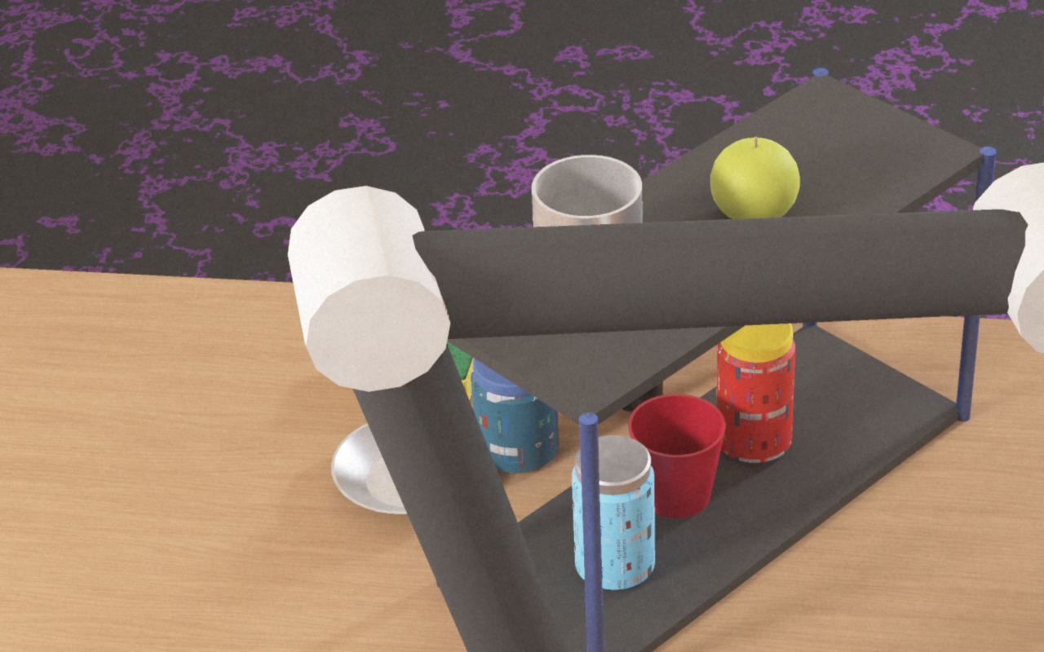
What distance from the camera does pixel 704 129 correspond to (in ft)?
13.63

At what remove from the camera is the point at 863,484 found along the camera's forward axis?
88.71 inches

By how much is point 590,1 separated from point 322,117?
0.61 meters

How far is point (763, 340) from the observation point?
2202 millimetres

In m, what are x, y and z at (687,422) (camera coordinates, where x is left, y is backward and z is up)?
(-0.156, -2.238, -0.091)

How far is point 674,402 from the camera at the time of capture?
2229mm

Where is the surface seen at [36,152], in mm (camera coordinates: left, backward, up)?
(853, -4186, 304)

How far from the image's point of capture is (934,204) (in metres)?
3.95

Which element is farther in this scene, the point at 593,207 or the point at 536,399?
the point at 536,399

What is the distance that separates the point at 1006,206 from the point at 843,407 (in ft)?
2.33

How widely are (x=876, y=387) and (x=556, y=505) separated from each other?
0.36 m

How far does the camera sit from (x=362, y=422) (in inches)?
93.31

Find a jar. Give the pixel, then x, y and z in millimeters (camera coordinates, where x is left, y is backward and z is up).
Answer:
(757,391), at (-219, -2216, -61)

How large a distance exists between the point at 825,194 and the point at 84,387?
806 millimetres

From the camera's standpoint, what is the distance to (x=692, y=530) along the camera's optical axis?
2210mm

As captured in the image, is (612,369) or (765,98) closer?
(612,369)

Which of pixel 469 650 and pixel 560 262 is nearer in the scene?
pixel 560 262

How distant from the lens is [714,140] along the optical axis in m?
2.18
